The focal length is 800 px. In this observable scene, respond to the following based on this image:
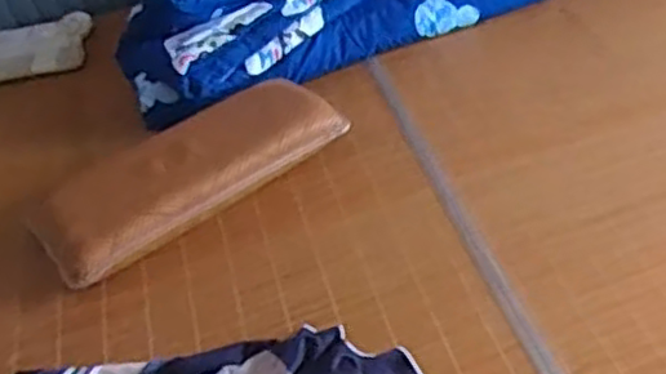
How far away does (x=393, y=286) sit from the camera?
113.0 cm

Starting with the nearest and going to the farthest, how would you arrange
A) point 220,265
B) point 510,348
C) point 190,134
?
point 510,348 < point 220,265 < point 190,134

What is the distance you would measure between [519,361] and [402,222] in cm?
30.7

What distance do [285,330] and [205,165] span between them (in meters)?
0.352

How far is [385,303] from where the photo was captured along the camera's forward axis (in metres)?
1.115

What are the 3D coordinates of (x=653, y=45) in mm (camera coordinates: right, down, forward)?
(625, -275, 1474)

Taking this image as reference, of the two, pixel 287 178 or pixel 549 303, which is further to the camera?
pixel 287 178

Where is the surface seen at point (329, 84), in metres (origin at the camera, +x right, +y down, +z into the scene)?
(-0.004, -0.193, 1.510)

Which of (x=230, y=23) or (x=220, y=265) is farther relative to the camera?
(x=230, y=23)

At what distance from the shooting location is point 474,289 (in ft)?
3.531

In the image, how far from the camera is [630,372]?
95.9 cm

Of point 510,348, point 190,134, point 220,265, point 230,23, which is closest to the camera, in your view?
point 510,348

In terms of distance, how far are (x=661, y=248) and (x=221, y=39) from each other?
842 mm

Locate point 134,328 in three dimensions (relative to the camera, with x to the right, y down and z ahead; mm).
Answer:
(-277, 200, 1230)

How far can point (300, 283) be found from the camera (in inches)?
46.28

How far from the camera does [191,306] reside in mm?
1178

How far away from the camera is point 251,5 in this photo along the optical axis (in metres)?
1.513

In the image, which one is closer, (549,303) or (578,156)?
(549,303)

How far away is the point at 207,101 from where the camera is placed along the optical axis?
1.465 m

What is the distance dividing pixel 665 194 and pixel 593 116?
0.731 ft

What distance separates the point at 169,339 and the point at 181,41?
56.2cm

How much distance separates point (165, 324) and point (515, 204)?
53.6 centimetres

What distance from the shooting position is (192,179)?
52.43 inches
